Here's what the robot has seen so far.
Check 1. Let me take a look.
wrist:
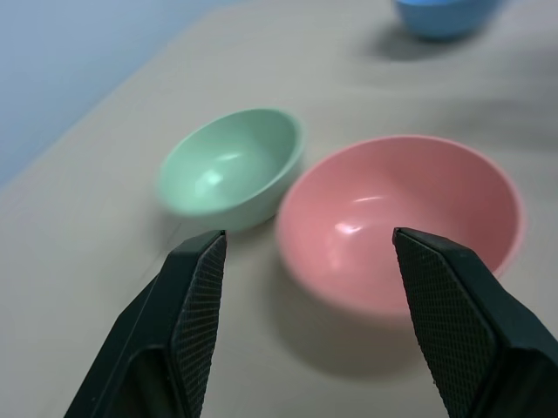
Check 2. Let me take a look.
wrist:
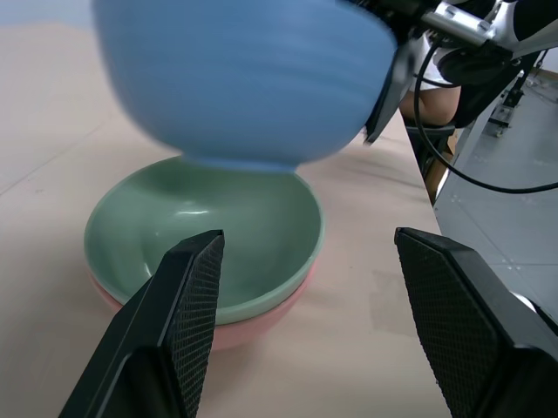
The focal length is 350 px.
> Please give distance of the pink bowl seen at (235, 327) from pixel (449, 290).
around 4.1 inches
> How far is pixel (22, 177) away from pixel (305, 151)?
around 12.0 inches
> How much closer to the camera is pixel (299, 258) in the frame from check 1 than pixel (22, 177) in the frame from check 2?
3.8 inches
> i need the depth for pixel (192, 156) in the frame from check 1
around 13.6 inches
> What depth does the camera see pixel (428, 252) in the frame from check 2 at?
around 3.2 inches
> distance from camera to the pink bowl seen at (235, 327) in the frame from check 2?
around 6.0 inches
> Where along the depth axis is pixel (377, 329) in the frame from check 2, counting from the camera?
around 9.3 inches
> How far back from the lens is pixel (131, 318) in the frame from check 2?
around 2.4 inches
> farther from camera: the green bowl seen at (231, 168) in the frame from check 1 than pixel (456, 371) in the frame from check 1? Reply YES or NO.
YES
